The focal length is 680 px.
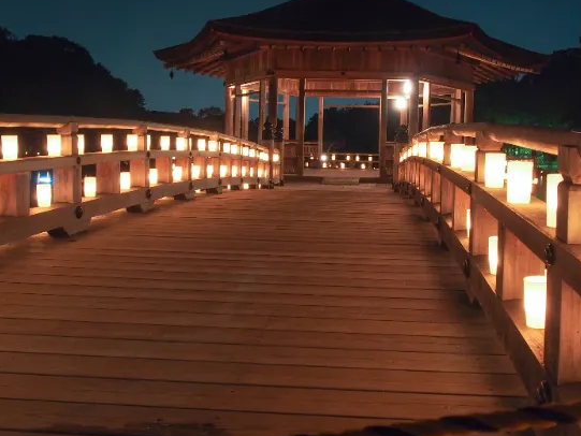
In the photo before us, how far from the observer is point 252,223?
22.2 ft

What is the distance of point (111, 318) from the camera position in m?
3.67

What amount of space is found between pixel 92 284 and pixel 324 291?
1.45 metres

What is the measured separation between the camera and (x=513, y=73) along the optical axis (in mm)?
17879

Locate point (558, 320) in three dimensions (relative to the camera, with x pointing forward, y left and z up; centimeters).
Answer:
(212, -85, -32)

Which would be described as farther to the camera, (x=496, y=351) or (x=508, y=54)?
(x=508, y=54)

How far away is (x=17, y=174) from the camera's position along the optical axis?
16.9ft

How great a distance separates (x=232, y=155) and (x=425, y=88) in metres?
5.76

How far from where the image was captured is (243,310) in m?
3.81

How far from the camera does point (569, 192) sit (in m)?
2.15

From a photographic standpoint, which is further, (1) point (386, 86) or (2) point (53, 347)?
(1) point (386, 86)

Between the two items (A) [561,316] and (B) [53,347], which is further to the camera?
(B) [53,347]

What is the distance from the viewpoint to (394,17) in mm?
15412

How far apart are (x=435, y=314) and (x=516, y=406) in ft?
3.95

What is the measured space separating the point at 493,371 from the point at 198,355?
4.30 ft

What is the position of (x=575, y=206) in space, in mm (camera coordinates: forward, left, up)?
(2122, -908, 36)

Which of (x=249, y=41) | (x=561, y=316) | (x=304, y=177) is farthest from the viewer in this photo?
(x=304, y=177)

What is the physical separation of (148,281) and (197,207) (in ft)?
11.9

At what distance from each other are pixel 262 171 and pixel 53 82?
99.0 ft

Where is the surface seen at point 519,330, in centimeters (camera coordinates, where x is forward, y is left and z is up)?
(277, -94, -46)

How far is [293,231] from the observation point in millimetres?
6329

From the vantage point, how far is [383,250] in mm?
5430

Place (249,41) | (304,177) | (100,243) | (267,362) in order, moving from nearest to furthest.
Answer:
1. (267,362)
2. (100,243)
3. (249,41)
4. (304,177)
